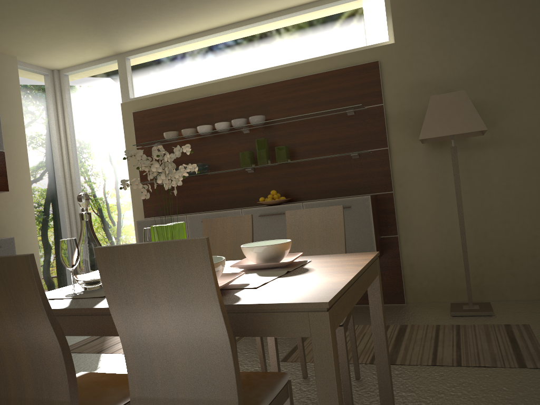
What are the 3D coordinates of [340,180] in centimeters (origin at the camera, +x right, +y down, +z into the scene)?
(68, -21, 447)

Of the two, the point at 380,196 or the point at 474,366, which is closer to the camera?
the point at 474,366

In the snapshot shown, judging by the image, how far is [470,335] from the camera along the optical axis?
128 inches

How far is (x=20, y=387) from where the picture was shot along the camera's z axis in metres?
1.51

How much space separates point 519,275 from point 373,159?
1.59 meters

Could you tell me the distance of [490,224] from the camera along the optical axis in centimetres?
405

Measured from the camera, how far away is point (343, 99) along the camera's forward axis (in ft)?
14.5

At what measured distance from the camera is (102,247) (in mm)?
1319

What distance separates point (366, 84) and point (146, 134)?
8.11 feet

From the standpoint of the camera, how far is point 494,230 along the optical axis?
13.3 ft

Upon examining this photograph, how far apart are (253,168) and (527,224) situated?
2.50m

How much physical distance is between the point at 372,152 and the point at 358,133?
22 centimetres

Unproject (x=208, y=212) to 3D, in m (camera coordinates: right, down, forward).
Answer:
(-0.61, 0.10, 4.64)

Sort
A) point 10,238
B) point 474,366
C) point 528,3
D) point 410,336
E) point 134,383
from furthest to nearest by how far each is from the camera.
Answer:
point 10,238 > point 528,3 > point 410,336 > point 474,366 > point 134,383

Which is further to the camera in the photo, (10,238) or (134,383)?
(10,238)

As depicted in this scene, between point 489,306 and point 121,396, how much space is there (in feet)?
10.5

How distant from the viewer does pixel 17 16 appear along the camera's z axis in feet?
13.9

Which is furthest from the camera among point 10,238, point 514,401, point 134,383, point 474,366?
point 10,238

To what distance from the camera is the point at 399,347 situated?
3.17 metres

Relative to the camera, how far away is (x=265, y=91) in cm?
471

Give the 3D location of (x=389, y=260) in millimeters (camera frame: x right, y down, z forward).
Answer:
(1108, 535, 4337)

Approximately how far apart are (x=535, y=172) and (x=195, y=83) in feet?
11.3

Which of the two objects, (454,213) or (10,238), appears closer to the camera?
(454,213)
